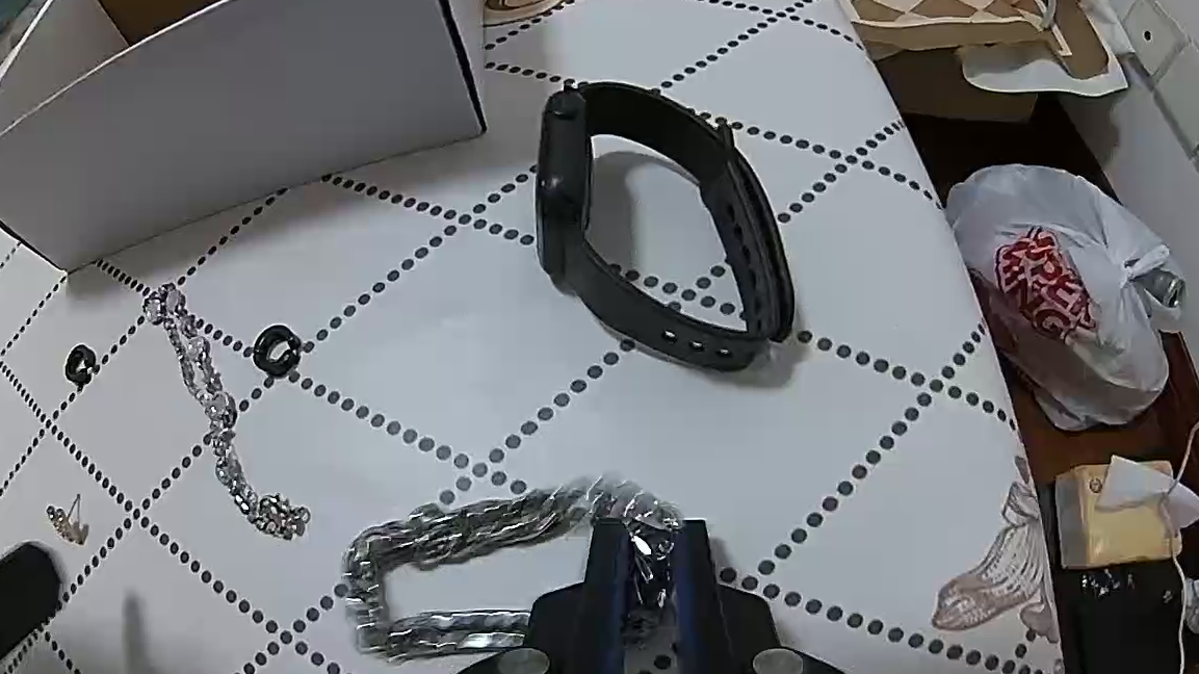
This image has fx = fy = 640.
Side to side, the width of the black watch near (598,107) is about 52 millimetres.
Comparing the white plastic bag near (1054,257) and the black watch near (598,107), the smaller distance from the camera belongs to the black watch.
